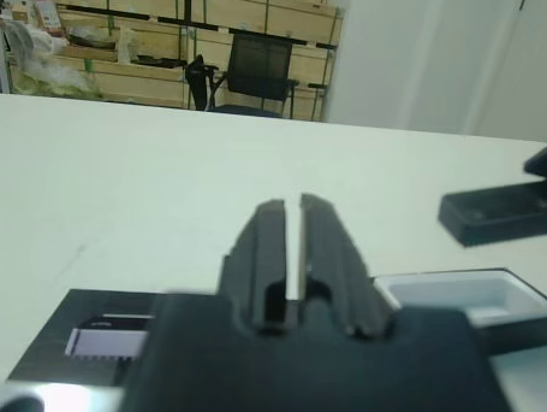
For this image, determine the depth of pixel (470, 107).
Around 2.504 meters.

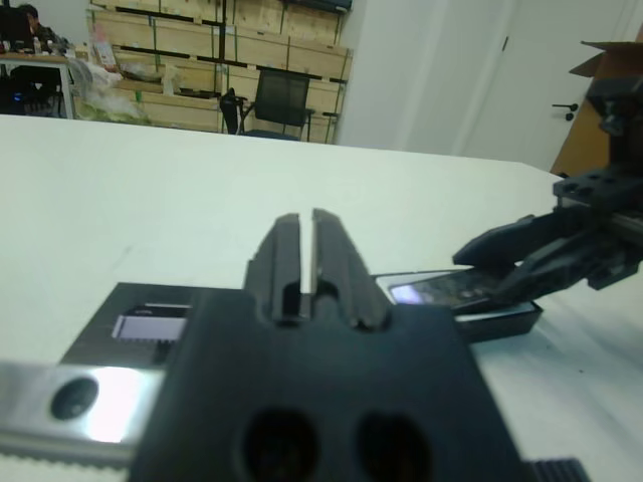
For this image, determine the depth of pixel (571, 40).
Around 1.695 meters.

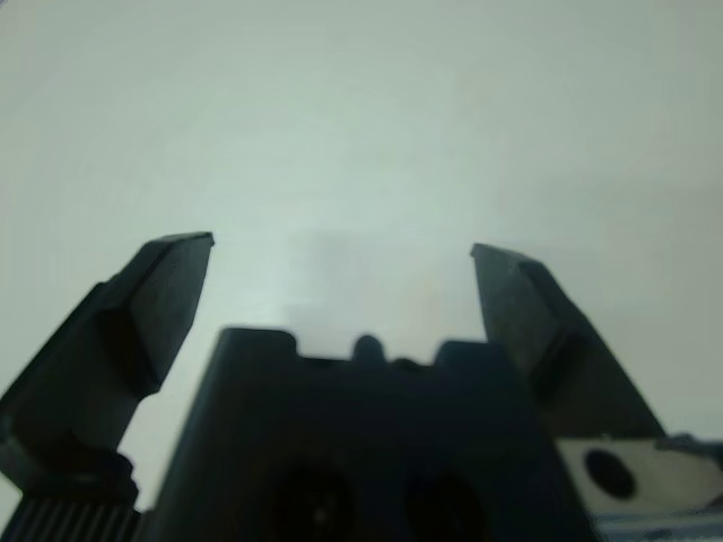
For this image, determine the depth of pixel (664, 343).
Around 0.117 meters.

